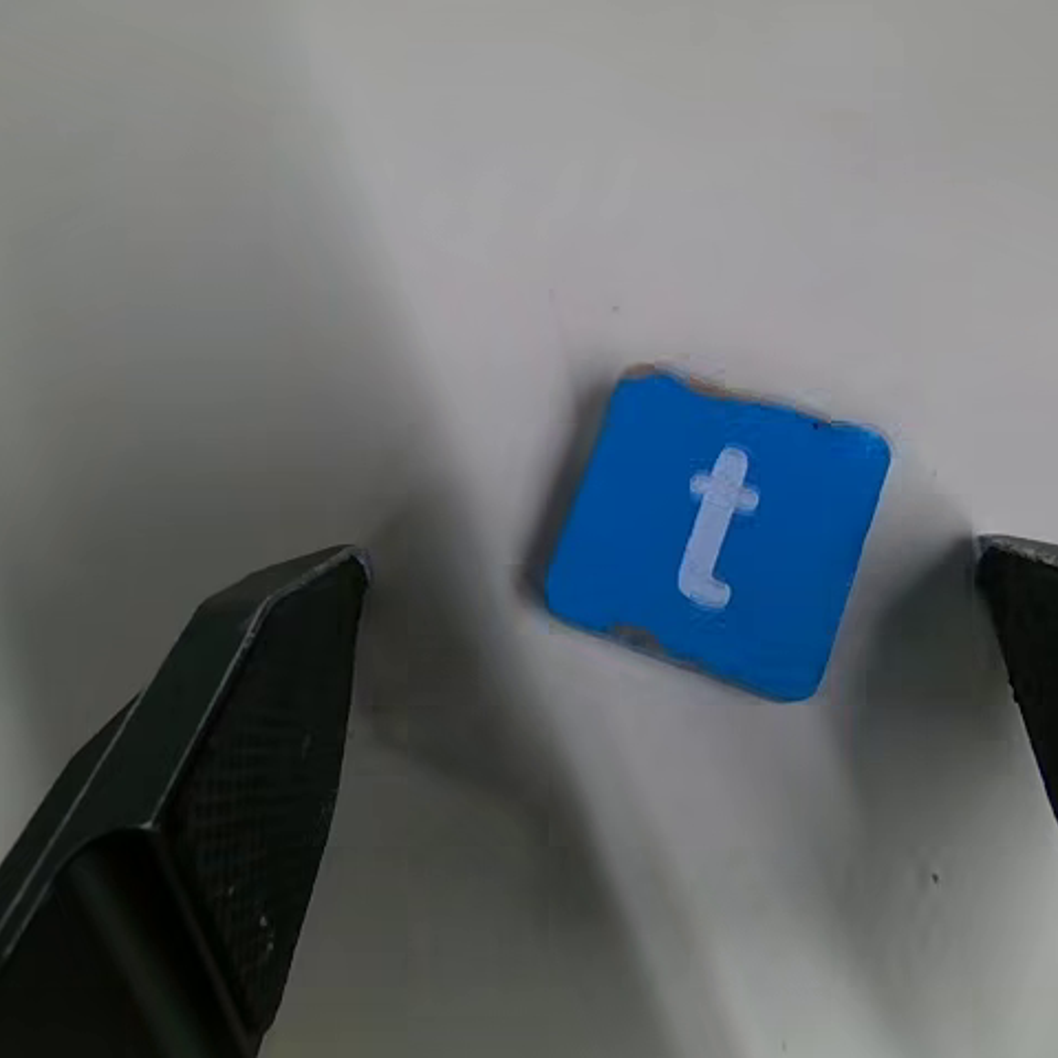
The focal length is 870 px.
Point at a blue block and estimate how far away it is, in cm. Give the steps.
Location: (708, 552)
Opposite edges: (583, 484), (853, 574)
Size in the image = sqrt((853 - 583)**2 + (574 - 484)**2) = 285 px
Physical size ~ 3.2 cm
Distance from the camera = focal length * physical size / size in the image = 870 * 3.2 / 285 = 9.8 cm
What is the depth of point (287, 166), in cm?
12.6
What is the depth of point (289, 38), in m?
0.132
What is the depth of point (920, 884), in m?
0.098
